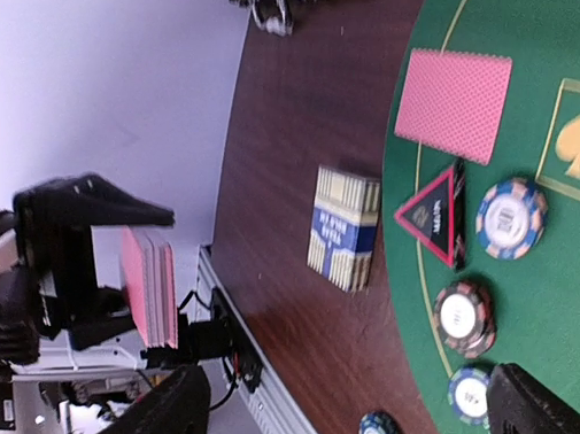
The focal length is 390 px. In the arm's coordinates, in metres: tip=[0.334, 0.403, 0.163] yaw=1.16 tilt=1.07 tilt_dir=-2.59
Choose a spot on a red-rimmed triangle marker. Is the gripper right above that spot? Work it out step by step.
Red-rimmed triangle marker: pixel (432, 216)
Spot straight below the gripper: (578, 302)
Gap right in the picture: about -0.093 m
Gap up in the picture: about 0.050 m
Picture right, in the arm's axes = (cos(yaw), sin(yaw)) = (cos(1.16), sin(1.16)) = (0.399, 0.917)
Picture up, in the arm's axes = (-sin(yaw), cos(yaw)) = (-0.917, 0.399)
Move = gap right * picture right + gap up * picture up = -0.093 * (0.399, 0.917) + 0.050 * (-0.917, 0.399) = (-0.083, -0.065) m
Goal = tip + move = (0.334, 0.403) + (-0.083, -0.065) = (0.251, 0.338) m
Length of the move = sqrt((-0.083)^2 + (-0.065)^2) = 0.105 m
Lined up (within 0.02 m)? 0.105 >= 0.02, so no
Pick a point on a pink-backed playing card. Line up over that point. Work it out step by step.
Pink-backed playing card: pixel (453, 101)
Spot straight below the gripper: (578, 302)
Gap right in the picture: about -0.077 m
Gap up in the picture: about 0.124 m
Picture right, in the arm's axes = (cos(yaw), sin(yaw)) = (cos(1.16), sin(1.16)) = (0.399, 0.917)
Picture up, in the arm's axes = (-sin(yaw), cos(yaw)) = (-0.917, 0.399)
Move = gap right * picture right + gap up * picture up = -0.077 * (0.399, 0.917) + 0.124 * (-0.917, 0.399) = (-0.144, -0.021) m
Goal = tip + move = (0.334, 0.403) + (-0.144, -0.021) = (0.190, 0.382) m
Length of the move = sqrt((-0.144)^2 + (-0.021)^2) = 0.146 m
Lined up to begin with (within 0.02 m)? 0.146 >= 0.02, so no
